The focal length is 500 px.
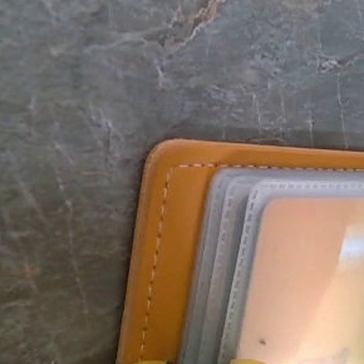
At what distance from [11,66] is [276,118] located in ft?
0.16

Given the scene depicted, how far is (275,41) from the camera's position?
0.09 m

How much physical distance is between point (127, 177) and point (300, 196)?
3.2cm

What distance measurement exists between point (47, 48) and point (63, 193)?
2.1 cm

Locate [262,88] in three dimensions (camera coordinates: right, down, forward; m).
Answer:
(0.015, -0.017, 0.091)

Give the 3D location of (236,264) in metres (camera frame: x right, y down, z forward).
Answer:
(0.010, 0.015, 0.087)

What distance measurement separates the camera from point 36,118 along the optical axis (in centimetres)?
6.9

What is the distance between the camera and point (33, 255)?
0.245 ft

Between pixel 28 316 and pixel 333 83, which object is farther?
pixel 333 83

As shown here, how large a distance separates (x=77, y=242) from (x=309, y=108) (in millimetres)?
53

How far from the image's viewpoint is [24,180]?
71 mm

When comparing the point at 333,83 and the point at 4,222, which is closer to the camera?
the point at 4,222

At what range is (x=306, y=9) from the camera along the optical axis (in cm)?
9.1

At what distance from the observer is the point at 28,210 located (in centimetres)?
7.2

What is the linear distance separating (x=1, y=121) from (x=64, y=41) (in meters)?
0.01

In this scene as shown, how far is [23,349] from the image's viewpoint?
0.08 metres

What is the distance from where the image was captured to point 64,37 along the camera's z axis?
0.224 ft

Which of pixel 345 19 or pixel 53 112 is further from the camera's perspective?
pixel 345 19

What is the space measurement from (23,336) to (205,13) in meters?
0.06

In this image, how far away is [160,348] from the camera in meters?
0.09

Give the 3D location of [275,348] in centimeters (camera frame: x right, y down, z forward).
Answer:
(1.9, 3.3, 9.6)
